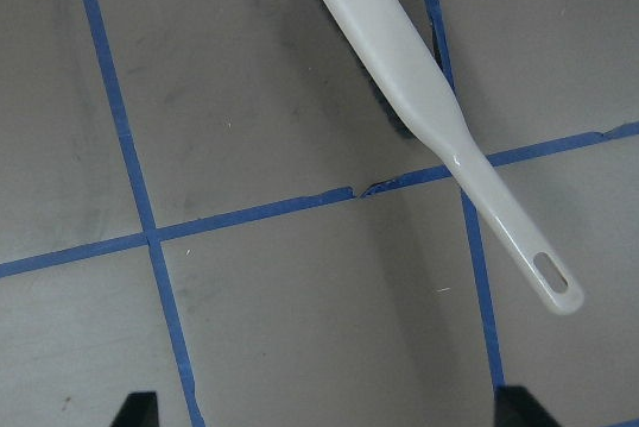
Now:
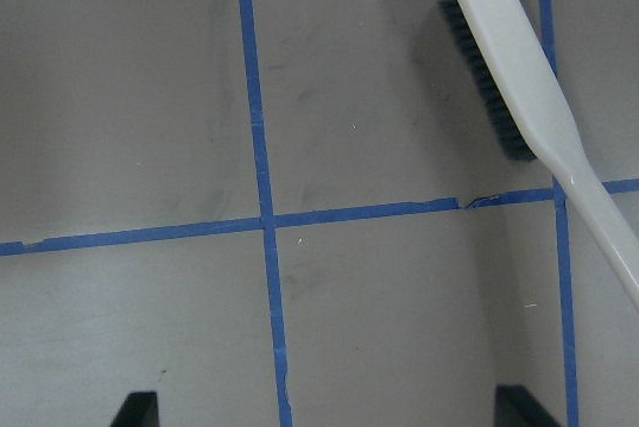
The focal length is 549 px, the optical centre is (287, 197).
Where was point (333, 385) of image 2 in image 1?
[244, 394]
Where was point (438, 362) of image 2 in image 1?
[352, 358]
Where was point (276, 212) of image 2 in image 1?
[158, 225]
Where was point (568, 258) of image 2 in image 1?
[479, 236]
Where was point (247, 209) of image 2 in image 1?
[128, 226]
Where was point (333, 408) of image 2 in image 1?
[248, 416]
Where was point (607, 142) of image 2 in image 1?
[510, 106]
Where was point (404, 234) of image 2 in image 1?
[299, 232]
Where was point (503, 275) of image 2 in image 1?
[410, 261]
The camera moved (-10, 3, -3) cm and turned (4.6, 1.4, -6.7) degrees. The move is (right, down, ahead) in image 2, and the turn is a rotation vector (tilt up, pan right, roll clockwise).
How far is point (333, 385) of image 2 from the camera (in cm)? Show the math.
Match in image 1: (244, 394)
Lens distortion: small
Corrected for the turn = (244, 394) rotated by (-4.6, -1.4, 6.7) degrees = (203, 438)
Disparity in x = 203 - 333 = -130 px
Pixels from centre = 203 - 287 = -84 px
Depth = (focal length * move right - pixels from centre * move ahead) / disparity = (549 * (-10) - (-84) * (-3)) / (-130) = (-5490 - 252) / (-130) = -5742 / (-130) = 44.2 cm
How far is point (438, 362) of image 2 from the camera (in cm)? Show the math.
Match in image 1: (352, 358)
Lens distortion: small
Corrected for the turn = (352, 358) rotated by (-4.6, -1.4, 6.7) degrees = (318, 413)
Disparity in x = 318 - 438 = -120 px
Pixels from centre = 318 - 287 = 31 px
Depth = (focal length * move right - pixels from centre * move ahead) / disparity = (549 * (-10) - 31 * (-3)) / (-120) = (-5490 - (-93)) / (-120) = -5397 / (-120) = 45.0 cm
